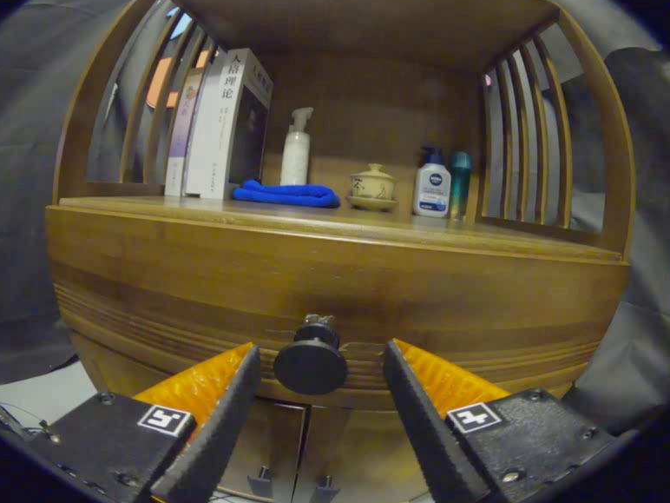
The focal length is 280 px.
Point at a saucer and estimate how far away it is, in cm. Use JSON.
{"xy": [371, 204], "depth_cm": 42.2}
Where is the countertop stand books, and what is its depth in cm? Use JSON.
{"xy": [220, 123], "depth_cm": 33.4}
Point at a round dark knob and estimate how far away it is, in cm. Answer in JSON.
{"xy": [311, 363], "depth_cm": 11.5}
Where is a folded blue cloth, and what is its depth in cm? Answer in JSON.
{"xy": [286, 195], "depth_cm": 36.3}
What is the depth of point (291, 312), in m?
0.160
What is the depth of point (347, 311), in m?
0.158
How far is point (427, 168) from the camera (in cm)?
45.0
